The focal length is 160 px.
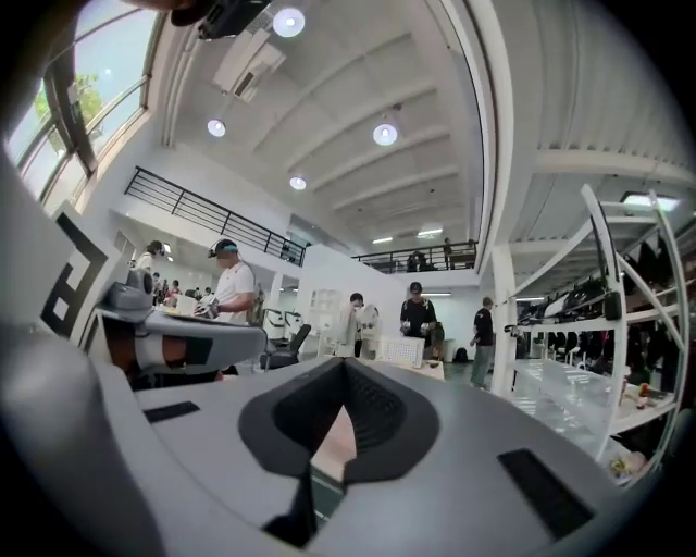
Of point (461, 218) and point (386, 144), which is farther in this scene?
point (461, 218)

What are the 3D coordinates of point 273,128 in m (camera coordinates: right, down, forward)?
(-2.046, -4.123, 3.472)

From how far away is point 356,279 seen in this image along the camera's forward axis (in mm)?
4237

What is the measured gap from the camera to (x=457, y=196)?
4549 millimetres

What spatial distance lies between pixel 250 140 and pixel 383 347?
20.298ft

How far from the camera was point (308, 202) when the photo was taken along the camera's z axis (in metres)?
5.85

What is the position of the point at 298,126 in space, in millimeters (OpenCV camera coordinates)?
(-1302, -4056, 3471)

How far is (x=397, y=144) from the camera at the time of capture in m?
3.70

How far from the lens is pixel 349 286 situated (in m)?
4.24

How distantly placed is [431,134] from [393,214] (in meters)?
3.33

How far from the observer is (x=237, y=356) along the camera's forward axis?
0.303 ft

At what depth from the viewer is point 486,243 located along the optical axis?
99.42 inches

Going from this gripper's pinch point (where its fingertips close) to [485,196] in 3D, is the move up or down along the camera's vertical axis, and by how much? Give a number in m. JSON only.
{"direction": "up", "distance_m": 1.120}

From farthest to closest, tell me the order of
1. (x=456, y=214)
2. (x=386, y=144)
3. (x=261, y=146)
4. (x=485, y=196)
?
1. (x=456, y=214)
2. (x=261, y=146)
3. (x=386, y=144)
4. (x=485, y=196)

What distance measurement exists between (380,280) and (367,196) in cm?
334.3

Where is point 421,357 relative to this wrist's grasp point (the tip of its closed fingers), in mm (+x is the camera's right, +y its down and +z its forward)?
(706, 711, 1254)

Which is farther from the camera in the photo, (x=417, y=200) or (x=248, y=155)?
(x=417, y=200)

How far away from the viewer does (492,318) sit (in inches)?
92.75

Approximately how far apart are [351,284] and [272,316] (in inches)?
88.81

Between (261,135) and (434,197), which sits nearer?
(261,135)

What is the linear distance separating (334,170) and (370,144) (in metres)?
1.48

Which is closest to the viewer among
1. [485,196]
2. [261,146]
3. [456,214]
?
[485,196]

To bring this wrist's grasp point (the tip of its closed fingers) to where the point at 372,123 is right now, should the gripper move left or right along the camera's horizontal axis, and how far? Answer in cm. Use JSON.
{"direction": "right", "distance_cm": 67.2}

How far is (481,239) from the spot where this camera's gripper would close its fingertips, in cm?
361.2

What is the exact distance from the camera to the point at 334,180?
525.5 cm

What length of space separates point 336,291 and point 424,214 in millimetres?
4491

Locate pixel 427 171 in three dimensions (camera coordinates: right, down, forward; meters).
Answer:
(2.512, -3.209, 4.257)
